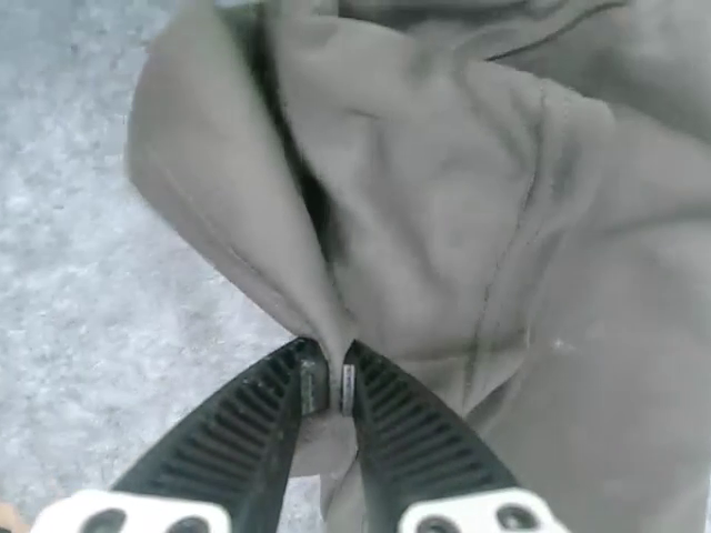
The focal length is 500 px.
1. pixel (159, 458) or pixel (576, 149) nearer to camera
pixel (159, 458)
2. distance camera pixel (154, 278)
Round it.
16 cm
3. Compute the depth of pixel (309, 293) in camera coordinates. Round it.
13 cm
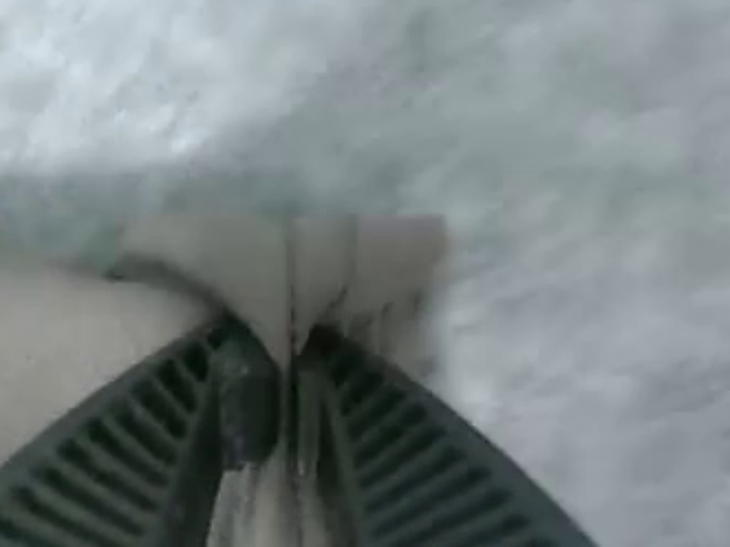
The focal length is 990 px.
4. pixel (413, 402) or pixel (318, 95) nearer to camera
pixel (413, 402)
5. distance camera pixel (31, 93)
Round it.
14 cm
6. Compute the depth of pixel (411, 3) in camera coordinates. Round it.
13 cm
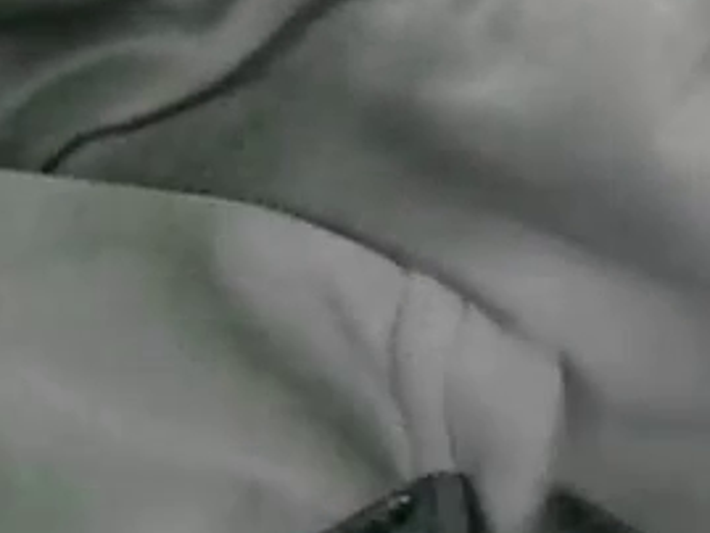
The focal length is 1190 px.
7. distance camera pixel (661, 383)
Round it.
13 cm
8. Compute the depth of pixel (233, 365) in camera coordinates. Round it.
13 cm
